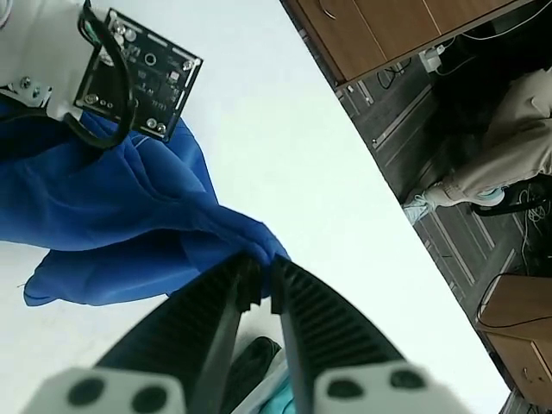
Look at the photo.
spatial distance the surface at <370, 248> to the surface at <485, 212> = 146.3 centimeters.
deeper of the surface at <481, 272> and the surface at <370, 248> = The surface at <481, 272>.
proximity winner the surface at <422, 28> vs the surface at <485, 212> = The surface at <422, 28>.
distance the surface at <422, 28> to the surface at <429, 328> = 89.0 centimeters.
